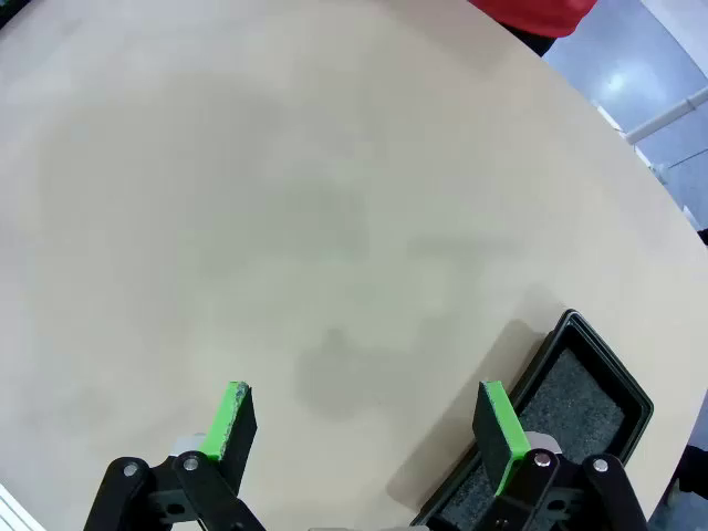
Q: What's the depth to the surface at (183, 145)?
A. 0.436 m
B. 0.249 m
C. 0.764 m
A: B
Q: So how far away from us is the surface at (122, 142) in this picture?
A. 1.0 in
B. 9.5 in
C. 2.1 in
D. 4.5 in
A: B
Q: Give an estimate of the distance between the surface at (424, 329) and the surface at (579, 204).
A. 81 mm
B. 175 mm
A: B
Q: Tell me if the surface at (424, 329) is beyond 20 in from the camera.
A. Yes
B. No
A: B
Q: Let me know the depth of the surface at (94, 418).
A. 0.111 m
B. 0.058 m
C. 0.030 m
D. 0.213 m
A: D
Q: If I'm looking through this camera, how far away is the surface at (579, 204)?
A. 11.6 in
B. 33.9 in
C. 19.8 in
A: A
